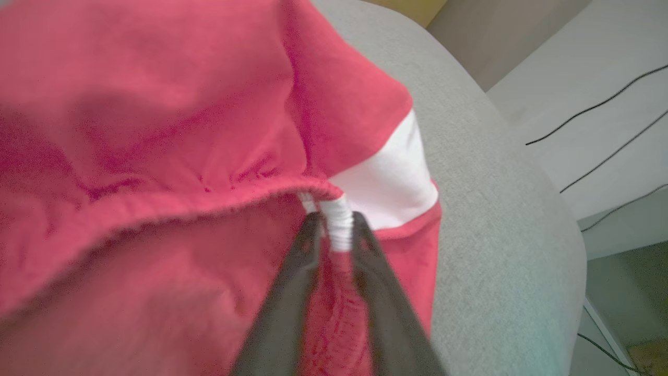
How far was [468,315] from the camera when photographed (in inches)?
7.06

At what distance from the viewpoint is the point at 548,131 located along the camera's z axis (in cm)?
71.7

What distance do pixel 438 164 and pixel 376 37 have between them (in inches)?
7.53

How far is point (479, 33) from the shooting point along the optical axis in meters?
0.617

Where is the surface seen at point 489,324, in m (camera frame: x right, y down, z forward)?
(0.116, 0.094, 0.188)

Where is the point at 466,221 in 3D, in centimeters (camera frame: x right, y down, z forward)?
(11.6, 1.9, 22.4)

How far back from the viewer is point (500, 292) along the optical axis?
210 mm

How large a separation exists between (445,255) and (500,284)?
7.0 centimetres

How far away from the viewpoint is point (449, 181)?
231 mm

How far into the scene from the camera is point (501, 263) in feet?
0.743

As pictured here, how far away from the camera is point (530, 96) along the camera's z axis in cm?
71.1

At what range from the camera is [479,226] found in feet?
0.759

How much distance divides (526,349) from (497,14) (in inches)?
28.20

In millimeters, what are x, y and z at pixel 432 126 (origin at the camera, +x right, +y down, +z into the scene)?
(100, -74, 258)

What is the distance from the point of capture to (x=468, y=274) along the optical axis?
19.7cm
